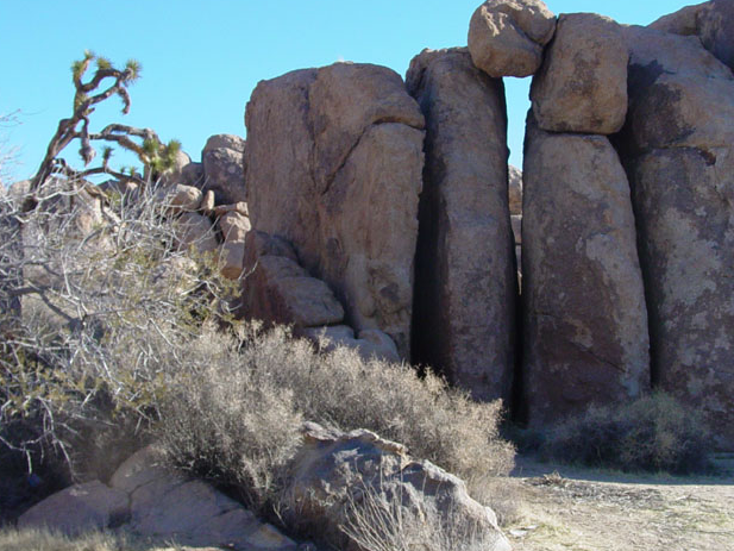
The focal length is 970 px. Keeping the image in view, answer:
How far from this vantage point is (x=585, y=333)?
11.9 m

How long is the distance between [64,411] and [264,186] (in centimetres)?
723

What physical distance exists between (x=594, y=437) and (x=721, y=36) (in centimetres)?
691

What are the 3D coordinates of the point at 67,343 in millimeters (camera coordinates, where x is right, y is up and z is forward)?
(-2120, -479, 7007)

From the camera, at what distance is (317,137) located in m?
13.4

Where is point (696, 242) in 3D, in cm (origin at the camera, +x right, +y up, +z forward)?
(406, 41, 1183)

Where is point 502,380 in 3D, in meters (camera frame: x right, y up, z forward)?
(1.72, -1.33, 12.31)

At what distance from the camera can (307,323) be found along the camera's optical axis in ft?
37.5

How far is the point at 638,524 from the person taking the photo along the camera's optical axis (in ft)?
22.8

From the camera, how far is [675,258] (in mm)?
11979

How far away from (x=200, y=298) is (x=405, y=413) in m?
2.03

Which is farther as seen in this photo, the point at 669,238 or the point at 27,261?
the point at 669,238

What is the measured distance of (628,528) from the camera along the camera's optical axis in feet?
22.3

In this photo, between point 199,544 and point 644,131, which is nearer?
point 199,544

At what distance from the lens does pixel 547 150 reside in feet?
41.8

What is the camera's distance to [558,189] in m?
12.5

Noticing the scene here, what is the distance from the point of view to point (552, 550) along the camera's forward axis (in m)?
6.13

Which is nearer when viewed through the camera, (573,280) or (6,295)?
(6,295)

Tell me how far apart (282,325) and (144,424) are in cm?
315

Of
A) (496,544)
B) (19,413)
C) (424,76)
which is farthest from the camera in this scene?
(424,76)

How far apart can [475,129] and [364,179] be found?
5.55 ft

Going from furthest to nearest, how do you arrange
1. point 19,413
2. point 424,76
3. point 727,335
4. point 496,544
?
point 424,76 → point 727,335 → point 19,413 → point 496,544

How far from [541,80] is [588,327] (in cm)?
351
